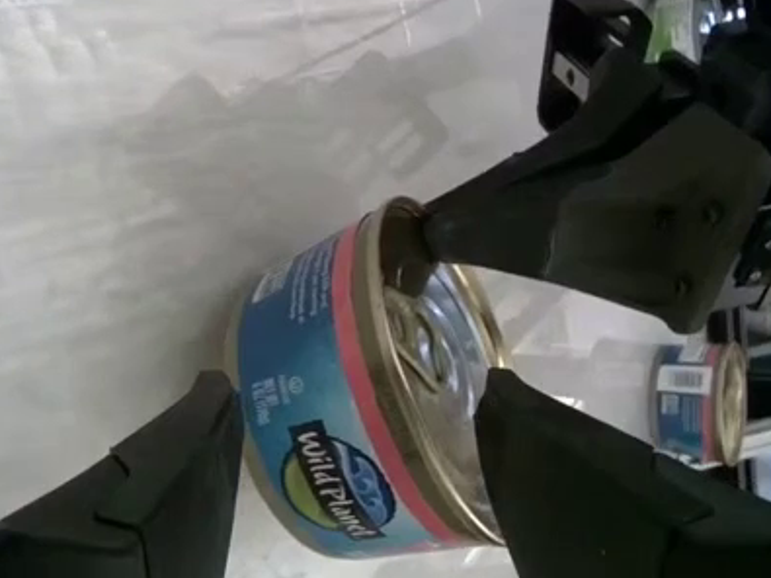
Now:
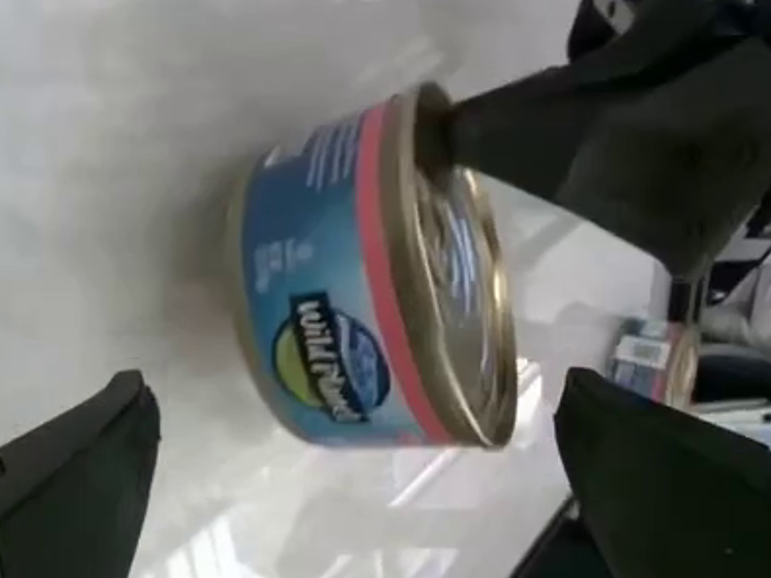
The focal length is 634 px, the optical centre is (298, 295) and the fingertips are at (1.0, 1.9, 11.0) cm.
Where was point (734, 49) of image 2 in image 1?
[683, 114]
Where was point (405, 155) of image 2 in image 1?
[374, 280]
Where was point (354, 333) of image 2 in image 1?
[352, 458]
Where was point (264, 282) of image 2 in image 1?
[264, 416]
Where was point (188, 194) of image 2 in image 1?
[190, 332]
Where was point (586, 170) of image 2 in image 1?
[566, 247]
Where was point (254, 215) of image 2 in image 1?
[247, 354]
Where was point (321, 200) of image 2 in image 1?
[304, 331]
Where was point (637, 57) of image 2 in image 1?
[596, 132]
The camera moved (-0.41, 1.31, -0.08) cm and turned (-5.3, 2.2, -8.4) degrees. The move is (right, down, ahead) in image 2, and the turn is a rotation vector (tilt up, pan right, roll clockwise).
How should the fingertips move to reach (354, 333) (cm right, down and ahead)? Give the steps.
Same point in image 1: (352, 458)
Lens distortion: small
Corrected for the turn = (352, 458) rotated by (5.3, -2.2, 8.4) degrees = (307, 401)
Disparity in y = 401 - 333 = 68 px
Pixels from centre = 401 - 295 = 106 px
Depth = (focal length * move down - pixels from centre * move ahead) / disparity = (634 * 1.31 - 106 * (-0.08)) / 68 = (830.54 - (-8.48)) / 68 = 839.02 / 68 = 12.3 cm
Right of the camera = (x - centre x) * depth / focal length = (354 - 298) * 12.3 / 634 = 1.1 cm
Down from the camera = (y - centre y) * depth / focal length = (333 - 295) * 12.3 / 634 = 0.7 cm
From the fingertips = (right, down, depth) - fingertips = (1.1, 0.7, 12.3) - (1.0, 1.9, 11.0) = (0.1, -1.2, 1.3) cm
Between the fingers? no
